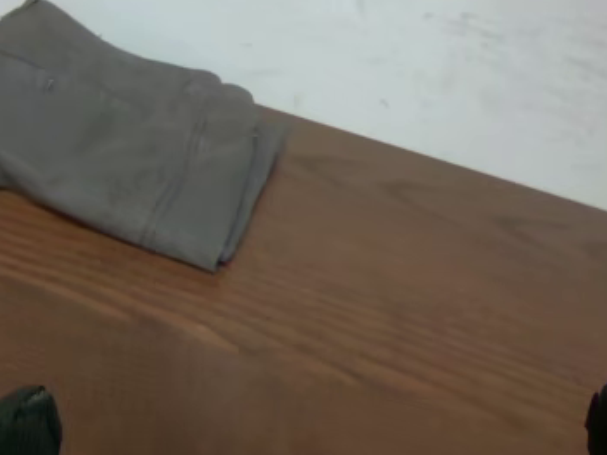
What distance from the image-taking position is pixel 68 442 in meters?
0.256

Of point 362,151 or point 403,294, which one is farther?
point 362,151

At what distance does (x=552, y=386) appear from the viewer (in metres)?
0.362

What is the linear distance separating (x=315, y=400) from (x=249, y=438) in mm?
44

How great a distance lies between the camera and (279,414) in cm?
29.4

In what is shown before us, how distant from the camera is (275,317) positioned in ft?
1.154

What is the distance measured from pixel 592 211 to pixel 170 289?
474 mm

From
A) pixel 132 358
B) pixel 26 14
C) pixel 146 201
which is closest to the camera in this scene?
pixel 132 358

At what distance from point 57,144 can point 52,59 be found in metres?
0.120

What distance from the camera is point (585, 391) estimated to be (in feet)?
1.198

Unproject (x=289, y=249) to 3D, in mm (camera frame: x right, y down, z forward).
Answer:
(-9, 16, 412)

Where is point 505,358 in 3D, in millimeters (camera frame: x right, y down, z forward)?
(136, 88, 373)

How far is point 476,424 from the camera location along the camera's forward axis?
0.320 m

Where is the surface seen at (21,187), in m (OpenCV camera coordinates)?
(-0.183, -0.026, 0.372)

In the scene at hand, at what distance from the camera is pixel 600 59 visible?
0.530m

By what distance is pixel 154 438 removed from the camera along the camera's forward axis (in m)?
0.267

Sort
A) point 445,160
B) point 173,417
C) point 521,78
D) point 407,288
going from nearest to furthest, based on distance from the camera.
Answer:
point 173,417
point 407,288
point 521,78
point 445,160

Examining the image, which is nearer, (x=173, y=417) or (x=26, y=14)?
(x=173, y=417)

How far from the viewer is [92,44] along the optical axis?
0.530 metres

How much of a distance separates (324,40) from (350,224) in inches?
8.33

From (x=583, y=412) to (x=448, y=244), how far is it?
0.169m

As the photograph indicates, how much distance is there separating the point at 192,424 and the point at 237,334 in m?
0.066

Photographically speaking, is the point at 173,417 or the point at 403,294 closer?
the point at 173,417
